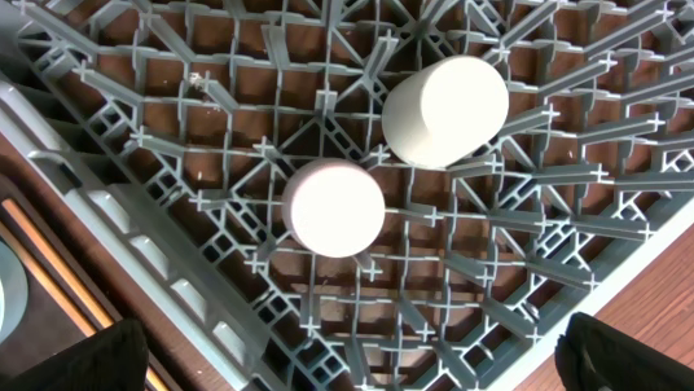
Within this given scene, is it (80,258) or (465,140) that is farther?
(80,258)

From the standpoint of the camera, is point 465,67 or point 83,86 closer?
point 465,67

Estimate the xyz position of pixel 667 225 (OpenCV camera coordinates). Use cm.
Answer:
(26.9, 2.6, 34.9)

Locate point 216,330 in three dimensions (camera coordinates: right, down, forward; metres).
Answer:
(-0.087, 0.091, 0.280)

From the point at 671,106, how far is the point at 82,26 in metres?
0.495

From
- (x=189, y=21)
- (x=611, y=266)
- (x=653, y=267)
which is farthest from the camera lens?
(x=653, y=267)

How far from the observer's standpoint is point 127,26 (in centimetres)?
34.1

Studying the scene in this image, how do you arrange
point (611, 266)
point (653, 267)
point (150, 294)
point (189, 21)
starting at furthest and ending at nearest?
1. point (653, 267)
2. point (611, 266)
3. point (189, 21)
4. point (150, 294)

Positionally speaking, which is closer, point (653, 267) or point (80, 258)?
point (80, 258)

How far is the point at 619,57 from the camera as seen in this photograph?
0.365 meters

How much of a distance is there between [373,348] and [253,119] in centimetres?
22.0

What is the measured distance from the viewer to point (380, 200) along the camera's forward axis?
25.1 cm

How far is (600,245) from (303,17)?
0.322 meters

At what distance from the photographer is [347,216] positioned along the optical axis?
0.251 m

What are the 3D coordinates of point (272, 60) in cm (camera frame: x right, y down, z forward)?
(-5.8, -10.6, 32.9)

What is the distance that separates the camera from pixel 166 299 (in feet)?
0.831

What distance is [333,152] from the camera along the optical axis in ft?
1.138

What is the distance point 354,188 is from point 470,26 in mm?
198

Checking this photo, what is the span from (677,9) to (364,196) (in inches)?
13.33

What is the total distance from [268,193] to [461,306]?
0.188 metres

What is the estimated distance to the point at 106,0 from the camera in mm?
341

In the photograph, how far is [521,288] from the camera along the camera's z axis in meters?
0.367

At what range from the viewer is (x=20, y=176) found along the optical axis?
1.121 ft
